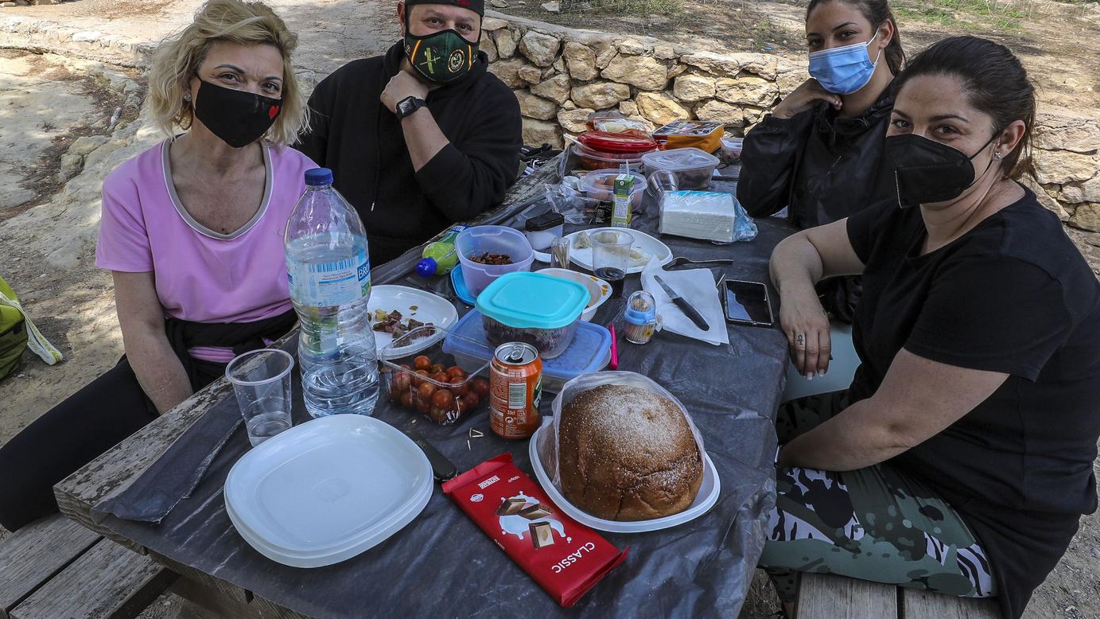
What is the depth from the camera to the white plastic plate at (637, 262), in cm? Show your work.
Opposite edges: (568, 251), (671, 251)
Physical size across the line of sight ≈ 36.2 cm
Apparent size = 671 - 568 = 103 px
Focal length ≈ 710 px
Depth = focal length · physical size / apparent size = 710 · 36.2 / 103 = 249.5 cm
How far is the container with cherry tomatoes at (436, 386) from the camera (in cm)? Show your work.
Opposite edges: (384, 365), (476, 406)
Physical size across the line of sight ≈ 23.6 cm
Apparent size = √((476 - 384)² + (406 - 365)²) = 101 px
Depth = focal length · physical size / apparent size = 710 · 23.6 / 101 = 165.9 cm
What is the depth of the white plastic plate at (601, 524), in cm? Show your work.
Opposite edges: (530, 462), (718, 497)
Physical size across the line of sight ≈ 37.8 cm
Apparent size = √((718 - 530)² + (497 - 462)²) = 191 px
Depth = focal length · physical size / apparent size = 710 · 37.8 / 191 = 140.5 cm
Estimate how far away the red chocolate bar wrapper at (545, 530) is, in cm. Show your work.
Opposite edges: (474, 466), (597, 583)
Physical size across the line of sight ≈ 30.9 cm
Apparent size = √((597 - 474)² + (583 - 466)²) = 170 px
Depth = focal length · physical size / apparent size = 710 · 30.9 / 170 = 129.1 cm
